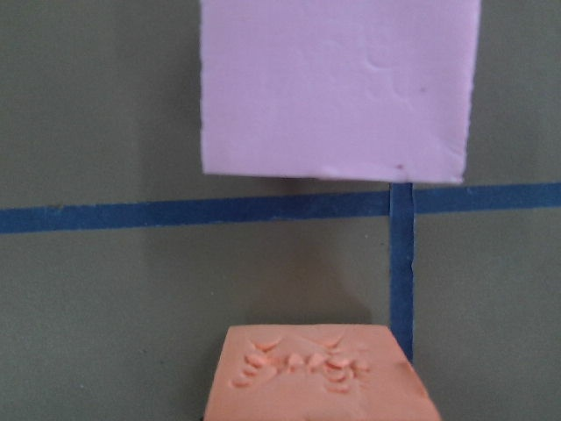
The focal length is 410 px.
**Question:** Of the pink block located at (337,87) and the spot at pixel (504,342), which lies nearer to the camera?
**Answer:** pink block located at (337,87)

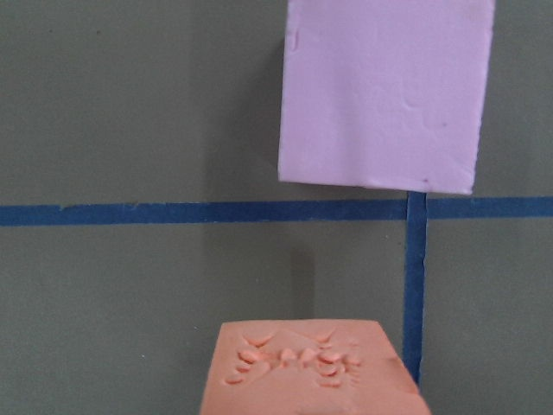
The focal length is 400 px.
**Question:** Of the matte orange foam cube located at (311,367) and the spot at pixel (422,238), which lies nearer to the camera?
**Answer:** matte orange foam cube located at (311,367)

